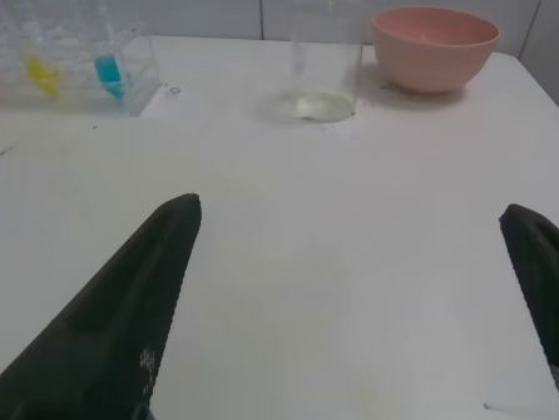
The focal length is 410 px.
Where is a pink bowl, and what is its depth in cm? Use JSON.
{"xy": [443, 48], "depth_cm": 42.0}
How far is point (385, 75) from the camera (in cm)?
54.0
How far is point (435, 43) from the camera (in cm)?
53.5
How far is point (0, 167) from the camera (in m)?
0.365
